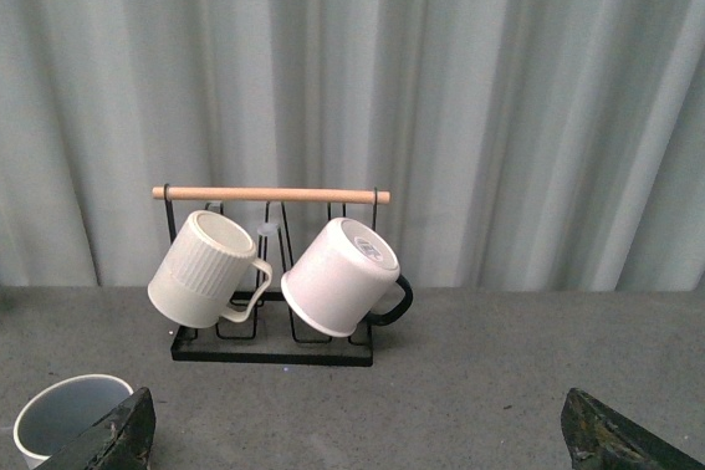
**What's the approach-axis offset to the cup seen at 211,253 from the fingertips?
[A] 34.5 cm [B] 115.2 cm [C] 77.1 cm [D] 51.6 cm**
A

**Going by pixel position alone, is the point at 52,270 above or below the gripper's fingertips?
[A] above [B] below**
A

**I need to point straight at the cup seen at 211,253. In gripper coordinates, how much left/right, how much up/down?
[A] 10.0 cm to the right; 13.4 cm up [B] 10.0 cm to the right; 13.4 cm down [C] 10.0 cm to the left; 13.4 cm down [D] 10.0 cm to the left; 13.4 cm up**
C

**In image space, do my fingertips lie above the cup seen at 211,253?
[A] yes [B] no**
B

